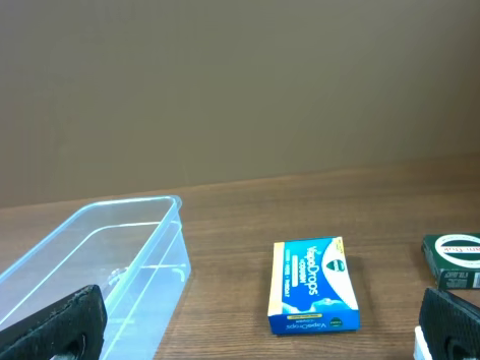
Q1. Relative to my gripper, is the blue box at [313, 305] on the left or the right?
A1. Right

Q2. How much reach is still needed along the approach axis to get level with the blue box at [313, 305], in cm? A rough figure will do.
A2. Around 15cm

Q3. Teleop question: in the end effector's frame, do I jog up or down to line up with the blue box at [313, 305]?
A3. Down

